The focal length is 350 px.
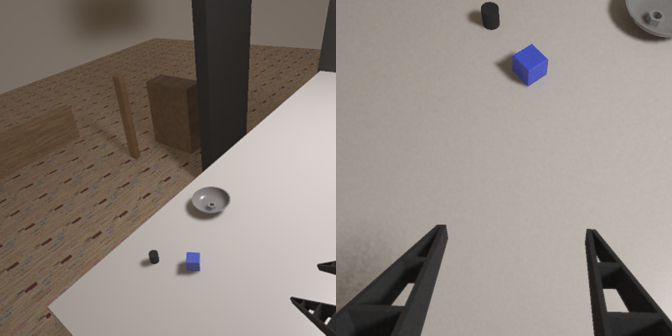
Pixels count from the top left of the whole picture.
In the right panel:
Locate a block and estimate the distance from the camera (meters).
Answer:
[530,64], 0.320 meters

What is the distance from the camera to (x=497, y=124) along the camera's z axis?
0.33 meters

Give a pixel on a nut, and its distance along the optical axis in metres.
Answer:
(657,19), 0.352 metres

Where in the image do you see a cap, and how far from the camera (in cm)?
[490,15], 34.9 cm

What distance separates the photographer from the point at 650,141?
0.31m

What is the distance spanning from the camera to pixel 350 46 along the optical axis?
36.5cm

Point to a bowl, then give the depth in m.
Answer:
[667,1], 0.372 m

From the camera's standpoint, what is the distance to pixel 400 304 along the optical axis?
0.27 meters

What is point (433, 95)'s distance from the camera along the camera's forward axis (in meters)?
0.34

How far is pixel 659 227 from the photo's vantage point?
282mm

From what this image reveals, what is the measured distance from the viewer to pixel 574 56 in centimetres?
35.2

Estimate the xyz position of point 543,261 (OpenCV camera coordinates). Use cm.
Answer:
(3.2, 7.5, 27.6)

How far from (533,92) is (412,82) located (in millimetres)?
118

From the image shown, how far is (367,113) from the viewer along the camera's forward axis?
33.4cm

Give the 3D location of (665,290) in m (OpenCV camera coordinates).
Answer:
(0.127, 0.097, 0.263)
